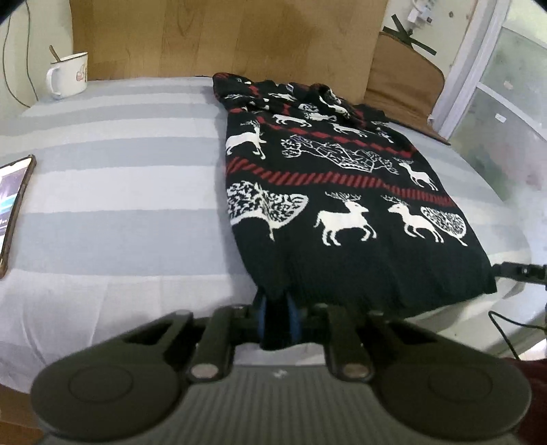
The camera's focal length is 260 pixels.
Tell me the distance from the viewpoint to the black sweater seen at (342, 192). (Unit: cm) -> 24 centimeters
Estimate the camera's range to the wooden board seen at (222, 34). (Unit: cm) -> 43 centimeters
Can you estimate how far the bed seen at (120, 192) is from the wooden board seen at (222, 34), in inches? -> 19 inches
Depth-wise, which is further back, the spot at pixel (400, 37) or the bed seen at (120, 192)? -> the spot at pixel (400, 37)
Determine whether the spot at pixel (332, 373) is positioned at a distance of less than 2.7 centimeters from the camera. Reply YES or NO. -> NO
